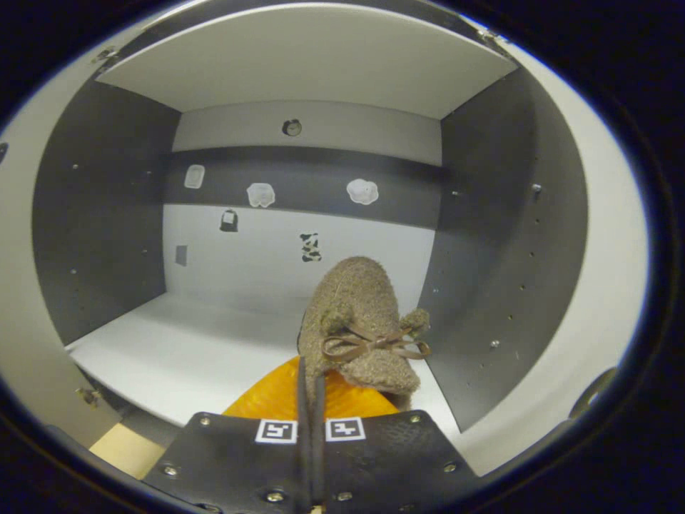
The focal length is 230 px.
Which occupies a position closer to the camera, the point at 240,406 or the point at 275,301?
the point at 240,406

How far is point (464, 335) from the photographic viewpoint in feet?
0.751

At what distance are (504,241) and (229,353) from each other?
0.356 meters

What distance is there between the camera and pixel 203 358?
22.5 cm

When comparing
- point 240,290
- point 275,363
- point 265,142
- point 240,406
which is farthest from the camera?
point 240,290

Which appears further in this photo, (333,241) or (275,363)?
(333,241)

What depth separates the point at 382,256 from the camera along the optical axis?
37.0 centimetres

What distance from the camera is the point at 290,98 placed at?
0.301m

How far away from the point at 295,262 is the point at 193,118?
38.7cm

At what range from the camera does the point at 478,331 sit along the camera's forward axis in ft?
0.669

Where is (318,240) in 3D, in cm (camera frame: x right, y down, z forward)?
(-3.7, -3.0, 35.9)

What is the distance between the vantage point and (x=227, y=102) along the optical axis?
291 mm

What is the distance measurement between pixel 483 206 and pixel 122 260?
521mm

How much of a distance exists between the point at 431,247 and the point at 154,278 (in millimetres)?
516

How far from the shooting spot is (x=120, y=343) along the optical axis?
181mm

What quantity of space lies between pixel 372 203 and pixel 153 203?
386 mm

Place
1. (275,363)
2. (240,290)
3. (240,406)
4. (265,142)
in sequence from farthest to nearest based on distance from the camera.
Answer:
(240,290), (265,142), (275,363), (240,406)

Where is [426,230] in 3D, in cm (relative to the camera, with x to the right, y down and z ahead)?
(14.1, -4.9, 36.2)

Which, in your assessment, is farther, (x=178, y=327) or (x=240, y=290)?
(x=240, y=290)

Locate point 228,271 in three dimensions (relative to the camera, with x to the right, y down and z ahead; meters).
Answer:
(-0.199, 0.029, 0.365)

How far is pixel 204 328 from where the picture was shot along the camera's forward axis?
0.950ft

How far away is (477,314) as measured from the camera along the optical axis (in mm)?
216

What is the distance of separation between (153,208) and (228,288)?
0.227m
